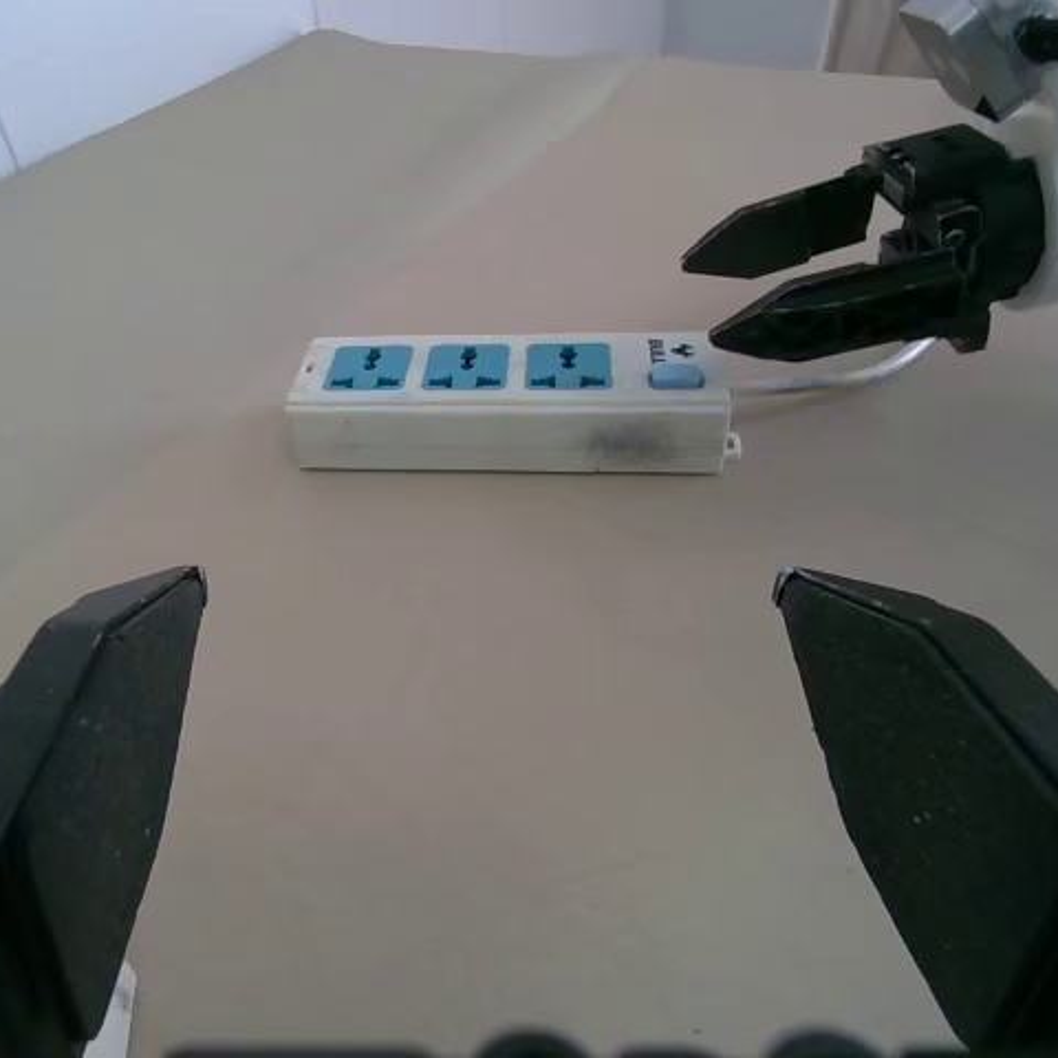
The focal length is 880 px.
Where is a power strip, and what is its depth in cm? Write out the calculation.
Pixel: (503, 402)
Edge pixels: (285, 403), (730, 403)
Size in pixels = 730 - 285 = 445 px
Actual size ≈ 17.2 cm
Depth = focal length · actual size / size in pixels = 880 · 17.2 / 445 = 34.0 cm
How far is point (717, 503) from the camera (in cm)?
33.3
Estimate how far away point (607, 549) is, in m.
0.321
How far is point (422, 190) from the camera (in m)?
0.593
